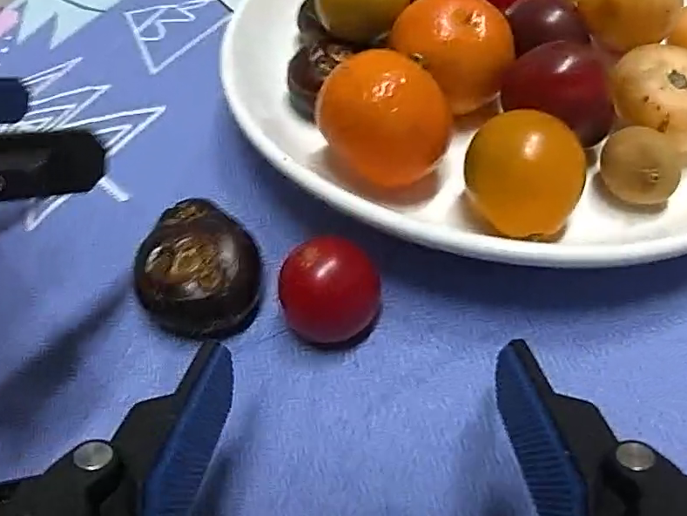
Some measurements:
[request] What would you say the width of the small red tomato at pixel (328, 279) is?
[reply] 1.1 inches
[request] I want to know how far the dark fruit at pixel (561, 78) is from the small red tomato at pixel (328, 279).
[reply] 4.0 inches
